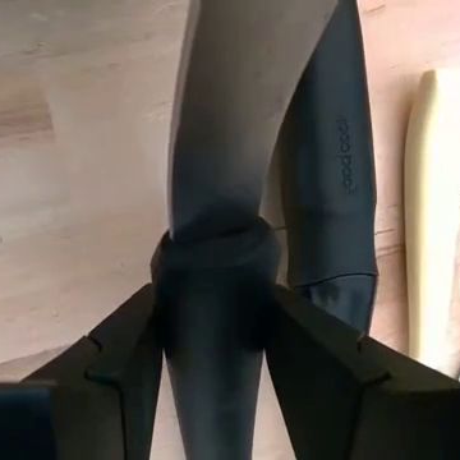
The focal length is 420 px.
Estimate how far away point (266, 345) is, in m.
0.097
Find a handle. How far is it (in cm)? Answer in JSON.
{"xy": [330, 193], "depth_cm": 12.5}
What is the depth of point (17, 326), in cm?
13.8
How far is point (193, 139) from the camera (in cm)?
7.4
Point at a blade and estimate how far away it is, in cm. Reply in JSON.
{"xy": [251, 37], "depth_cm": 6.3}
